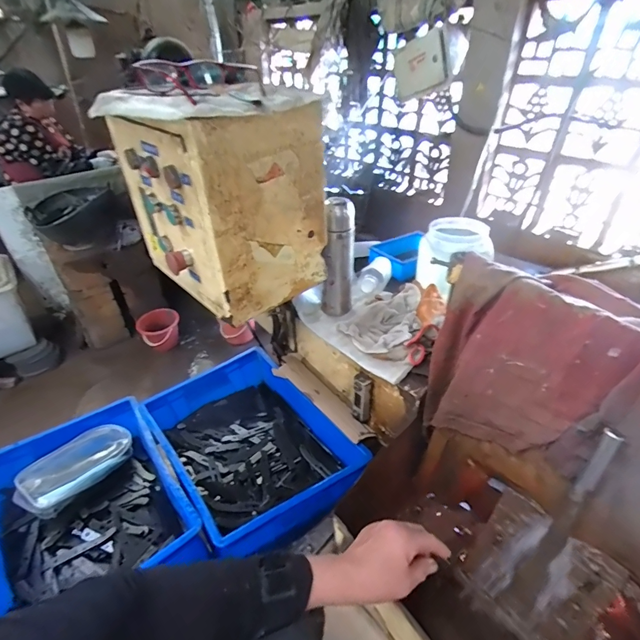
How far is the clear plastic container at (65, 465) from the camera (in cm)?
76.2
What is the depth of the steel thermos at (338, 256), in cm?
78.3
